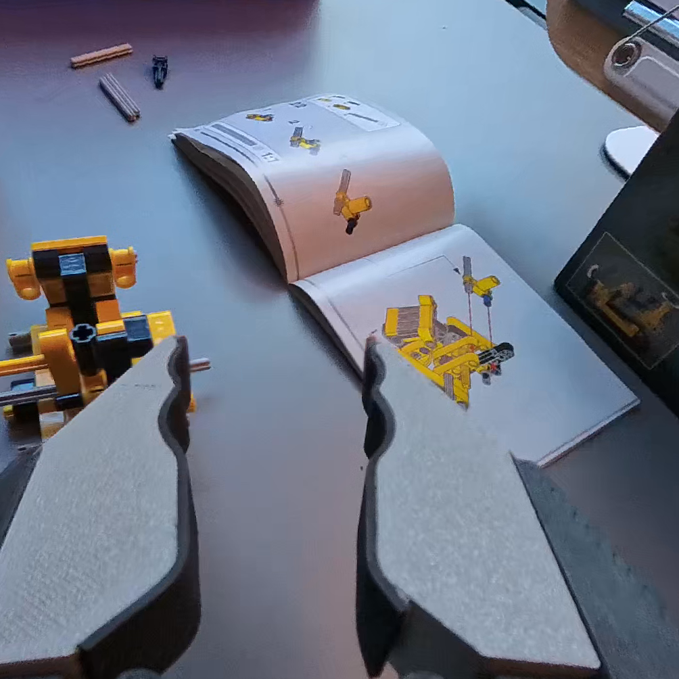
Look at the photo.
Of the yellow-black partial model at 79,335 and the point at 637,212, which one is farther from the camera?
The point at 637,212
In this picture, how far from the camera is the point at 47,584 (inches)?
2.5 in
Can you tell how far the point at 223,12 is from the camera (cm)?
39.3 cm
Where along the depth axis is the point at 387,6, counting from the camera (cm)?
44.9 cm
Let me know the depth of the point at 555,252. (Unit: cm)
29.8 cm
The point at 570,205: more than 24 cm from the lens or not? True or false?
True
